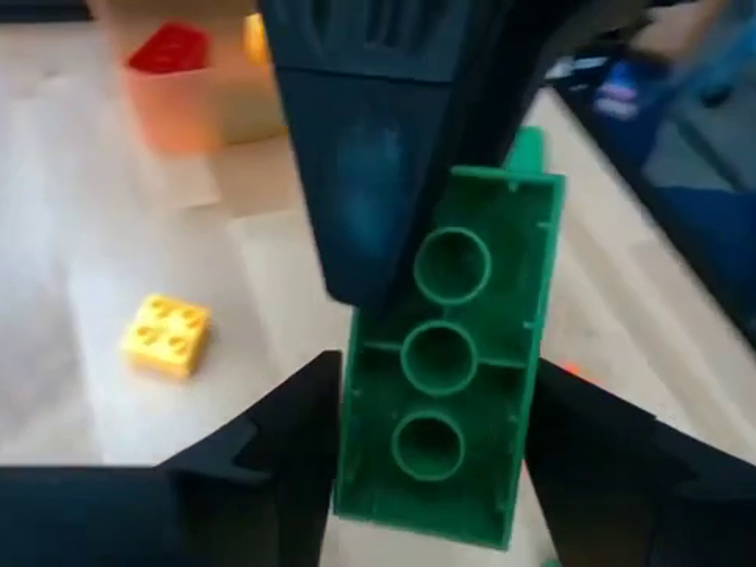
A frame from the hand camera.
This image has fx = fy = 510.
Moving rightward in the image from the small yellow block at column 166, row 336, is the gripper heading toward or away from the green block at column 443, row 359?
Toward.

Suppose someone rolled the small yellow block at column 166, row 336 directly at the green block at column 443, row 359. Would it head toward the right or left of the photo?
Right.

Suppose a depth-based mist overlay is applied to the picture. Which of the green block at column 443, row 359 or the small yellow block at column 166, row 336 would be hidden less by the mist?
The green block.

